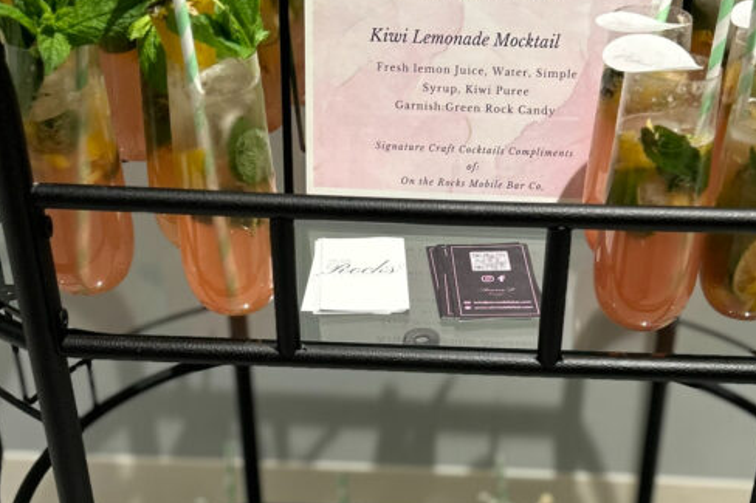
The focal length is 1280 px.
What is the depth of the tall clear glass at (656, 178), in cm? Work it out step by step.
Edge pixels: (679, 69), (641, 332)
Actual span ≈ 17.4 cm
Span in pixels = √((679 − 641)² + (332 − 69)²) = 266 px
Distance from the camera = focal length × actual span / span in pixels = 1280 × 17.4 / 266 = 83.7 cm
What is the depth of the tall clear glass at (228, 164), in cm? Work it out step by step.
Edge pixels: (218, 62), (231, 316)
Actual span ≈ 17.5 cm
Span in pixels = √((231 − 218)² + (316 − 62)²) = 254 px
Distance from the camera = focal length × actual span / span in pixels = 1280 × 17.5 / 254 = 88.2 cm
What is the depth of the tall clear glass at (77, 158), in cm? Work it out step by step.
Edge pixels: (30, 50), (82, 296)
Actual span ≈ 16.9 cm
Span in pixels = √((82 − 30)² + (296 − 50)²) = 251 px
Distance from the camera = focal length × actual span / span in pixels = 1280 × 16.9 / 251 = 86.2 cm
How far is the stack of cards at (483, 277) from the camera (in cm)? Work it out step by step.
Edge pixels: (431, 283), (538, 283)
Actual span ≈ 7.5 cm
Span in pixels = 538 − 431 = 107 px
Distance from the camera = focal length × actual span / span in pixels = 1280 × 7.5 / 107 = 89.7 cm
